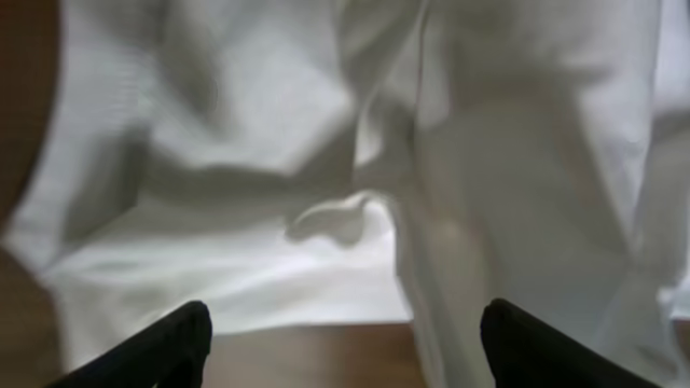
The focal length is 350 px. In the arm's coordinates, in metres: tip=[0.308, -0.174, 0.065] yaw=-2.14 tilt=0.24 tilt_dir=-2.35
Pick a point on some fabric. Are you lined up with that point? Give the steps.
Fabric: pixel (303, 144)
Going straight down, the gripper lands at: (310, 204)
Gap right in the image ≈ -0.001 m
Gap up in the image ≈ 0.024 m
Image right, in the arm's axes = (cos(yaw), sin(yaw)) = (cos(-2.14), sin(-2.14)) = (-0.539, -0.842)
Image up, in the arm's axes = (-sin(yaw), cos(yaw)) = (0.842, -0.539)
Move = gap right * image right + gap up * image up = -0.001 * (-0.539, -0.842) + 0.024 * (0.842, -0.539) = (0.021, -0.012) m
New position = tip + move = (0.308, -0.174) + (0.021, -0.012) = (0.329, -0.186) m
Length of the move = sqrt(0.021^2 + (-0.012)^2) = 0.024 m
Lined up (within 0.02 m)? 0.024 >= 0.02, so no
